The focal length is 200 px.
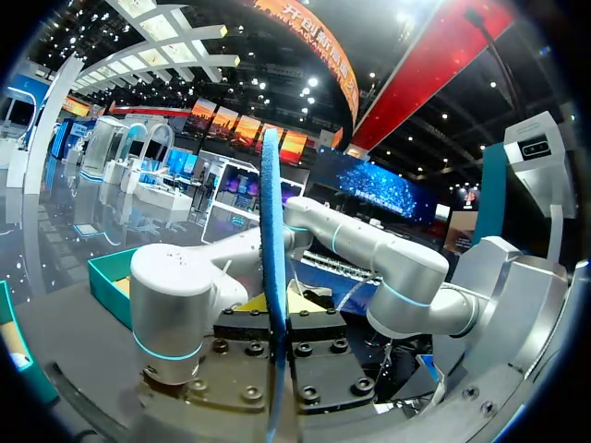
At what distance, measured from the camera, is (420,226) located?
229.1cm

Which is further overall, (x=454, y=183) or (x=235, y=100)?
(x=235, y=100)

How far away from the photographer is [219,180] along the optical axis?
6.188 m

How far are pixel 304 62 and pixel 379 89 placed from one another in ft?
6.840

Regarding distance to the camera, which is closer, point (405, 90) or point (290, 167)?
point (405, 90)

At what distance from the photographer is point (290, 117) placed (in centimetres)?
651.8

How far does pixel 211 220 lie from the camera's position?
17.446 feet

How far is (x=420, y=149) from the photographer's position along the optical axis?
212.07 inches

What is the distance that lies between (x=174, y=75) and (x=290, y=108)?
15.202 ft

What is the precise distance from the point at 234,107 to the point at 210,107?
95.1 cm

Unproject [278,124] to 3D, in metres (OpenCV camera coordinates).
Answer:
(-0.373, -3.523, 6.520)

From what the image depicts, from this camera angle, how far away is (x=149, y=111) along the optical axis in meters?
5.883

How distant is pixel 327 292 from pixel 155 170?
18.716 feet

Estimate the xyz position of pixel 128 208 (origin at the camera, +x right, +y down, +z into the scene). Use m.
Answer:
(-3.928, -0.310, 3.615)

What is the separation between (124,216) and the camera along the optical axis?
3.137m

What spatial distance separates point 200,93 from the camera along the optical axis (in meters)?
5.953

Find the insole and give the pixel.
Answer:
(273, 230)

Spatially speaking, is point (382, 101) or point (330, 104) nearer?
point (382, 101)
